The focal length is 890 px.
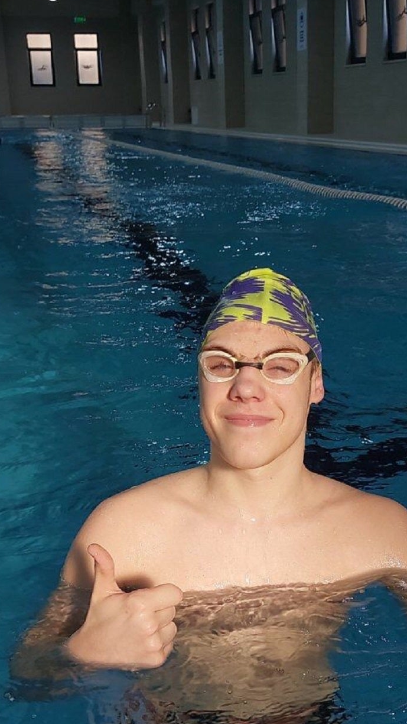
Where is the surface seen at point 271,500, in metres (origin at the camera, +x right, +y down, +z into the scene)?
(0.16, 0.34, 2.14)

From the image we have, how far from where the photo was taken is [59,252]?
8857mm

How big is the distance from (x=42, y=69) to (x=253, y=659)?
3583cm

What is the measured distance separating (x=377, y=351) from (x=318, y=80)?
1552 cm

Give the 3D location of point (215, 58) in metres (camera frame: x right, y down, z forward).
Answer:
(0.39, -8.78, 26.82)

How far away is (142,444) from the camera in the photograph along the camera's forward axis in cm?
427

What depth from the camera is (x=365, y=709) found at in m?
2.22

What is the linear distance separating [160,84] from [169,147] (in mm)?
13497

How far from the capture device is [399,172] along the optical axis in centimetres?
1319

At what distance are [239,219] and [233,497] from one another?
8.51 meters

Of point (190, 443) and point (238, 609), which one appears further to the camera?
point (190, 443)

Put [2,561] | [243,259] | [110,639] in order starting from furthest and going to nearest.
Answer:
[243,259]
[2,561]
[110,639]

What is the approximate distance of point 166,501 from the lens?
7.12ft

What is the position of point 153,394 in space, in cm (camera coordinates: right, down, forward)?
(-27, 18, 493)

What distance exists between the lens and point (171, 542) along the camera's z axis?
2.16 meters

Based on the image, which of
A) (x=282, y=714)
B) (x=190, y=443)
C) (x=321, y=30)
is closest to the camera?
(x=282, y=714)

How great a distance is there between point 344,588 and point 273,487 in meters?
0.35

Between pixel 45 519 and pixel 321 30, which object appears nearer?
pixel 45 519

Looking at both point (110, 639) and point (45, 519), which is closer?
point (110, 639)

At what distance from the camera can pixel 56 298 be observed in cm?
698

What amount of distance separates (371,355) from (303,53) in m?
15.8

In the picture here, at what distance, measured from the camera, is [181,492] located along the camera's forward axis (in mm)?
2183

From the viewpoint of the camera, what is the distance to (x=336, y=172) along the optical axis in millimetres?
13984
